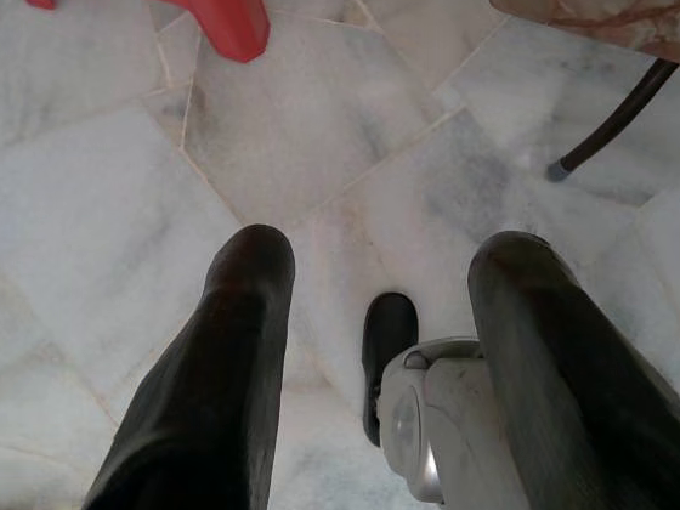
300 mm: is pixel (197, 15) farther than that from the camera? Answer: yes
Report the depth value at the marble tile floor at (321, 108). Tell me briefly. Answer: Looks like 670 mm.
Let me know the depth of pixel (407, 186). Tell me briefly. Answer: 665 mm from the camera.
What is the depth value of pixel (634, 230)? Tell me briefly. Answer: 664 mm from the camera.
